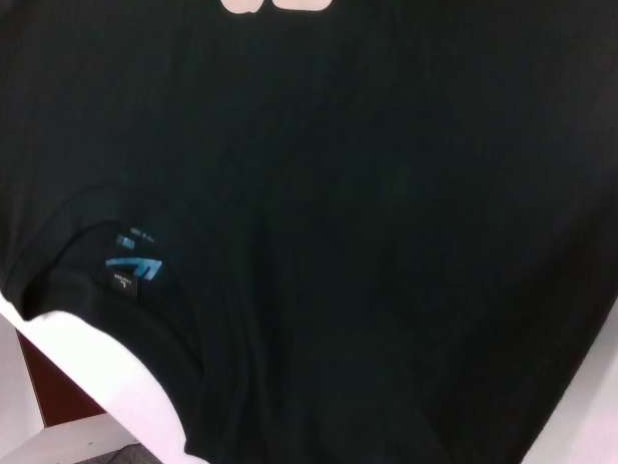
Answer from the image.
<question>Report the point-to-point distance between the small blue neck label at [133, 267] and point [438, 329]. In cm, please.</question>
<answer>19 cm.</answer>
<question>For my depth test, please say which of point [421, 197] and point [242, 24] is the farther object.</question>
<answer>Point [242, 24].</answer>
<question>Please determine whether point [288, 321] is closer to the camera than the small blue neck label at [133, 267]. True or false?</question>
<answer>True.</answer>
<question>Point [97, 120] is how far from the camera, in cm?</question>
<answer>38 cm.</answer>
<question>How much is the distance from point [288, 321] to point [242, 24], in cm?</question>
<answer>15 cm.</answer>
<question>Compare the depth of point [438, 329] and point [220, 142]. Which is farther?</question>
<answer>Point [220, 142].</answer>
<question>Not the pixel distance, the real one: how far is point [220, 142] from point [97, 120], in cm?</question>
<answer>10 cm.</answer>
